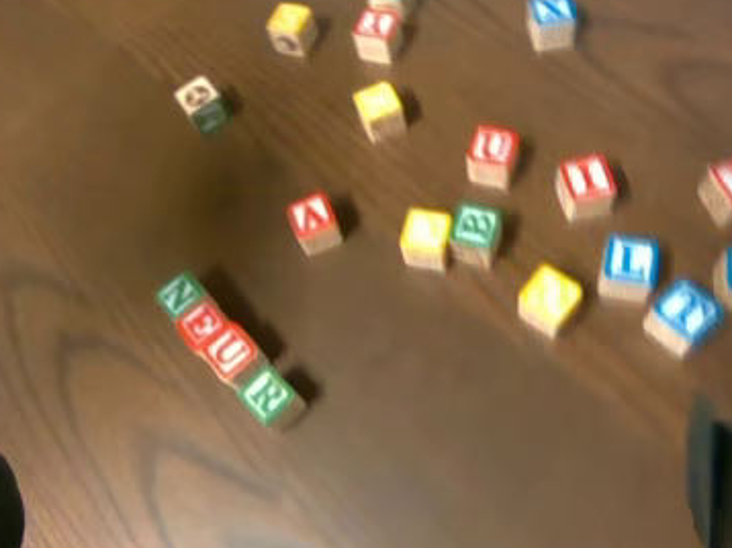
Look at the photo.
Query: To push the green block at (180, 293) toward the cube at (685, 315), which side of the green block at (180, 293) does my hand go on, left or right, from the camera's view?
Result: Left
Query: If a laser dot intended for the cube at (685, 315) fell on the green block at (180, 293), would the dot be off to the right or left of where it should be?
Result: Left
